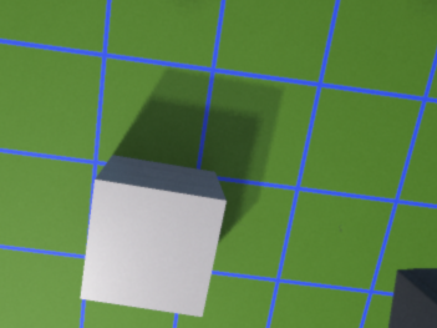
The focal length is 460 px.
distance from the block @ (x=152, y=236) to the point at (x=387, y=309) is roughly 15.6 centimeters
The block @ (x=152, y=236) sits 18.9 centimeters from the camera.
For the point at (x=250, y=49) versus the point at (x=213, y=248), the deeper object is the point at (x=250, y=49).
As the crow flies, the point at (x=266, y=174) to the point at (x=204, y=219) is 6.6 centimeters.
